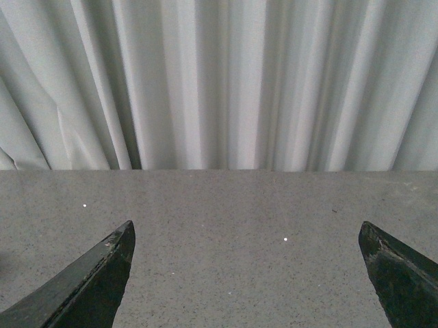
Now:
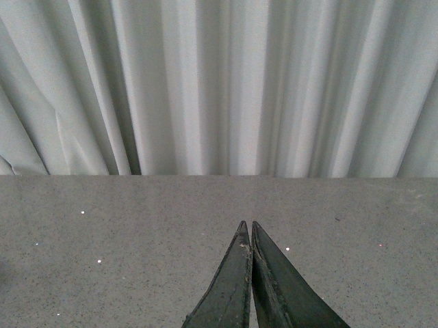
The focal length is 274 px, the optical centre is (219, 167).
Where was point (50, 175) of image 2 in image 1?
[52, 170]
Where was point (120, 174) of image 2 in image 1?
[121, 169]
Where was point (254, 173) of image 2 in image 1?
[253, 167]
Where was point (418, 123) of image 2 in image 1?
[413, 117]
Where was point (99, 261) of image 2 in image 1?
hidden
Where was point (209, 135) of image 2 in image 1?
[208, 130]
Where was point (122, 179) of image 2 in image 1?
[123, 173]
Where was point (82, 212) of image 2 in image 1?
[84, 205]
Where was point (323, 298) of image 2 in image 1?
[319, 285]
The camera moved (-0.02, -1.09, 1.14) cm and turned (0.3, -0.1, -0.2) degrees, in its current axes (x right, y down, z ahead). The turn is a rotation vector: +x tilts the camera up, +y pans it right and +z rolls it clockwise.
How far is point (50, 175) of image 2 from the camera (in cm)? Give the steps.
Same point in image 1: (52, 170)
Lens distortion: small
Corrected for the turn = (52, 170) rotated by (-0.3, 0.1, 0.2) degrees = (53, 171)
Disparity in y = 171 - 175 = -4 px, too small to triangulate
Depth by eye ≈ 67.0 cm
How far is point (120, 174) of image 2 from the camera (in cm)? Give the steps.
Same point in image 1: (121, 169)
Lens distortion: small
Corrected for the turn = (121, 169) rotated by (-0.3, 0.1, 0.2) degrees = (122, 170)
Disparity in y = 170 - 174 = -4 px, too small to triangulate
Depth by eye ≈ 68.3 cm
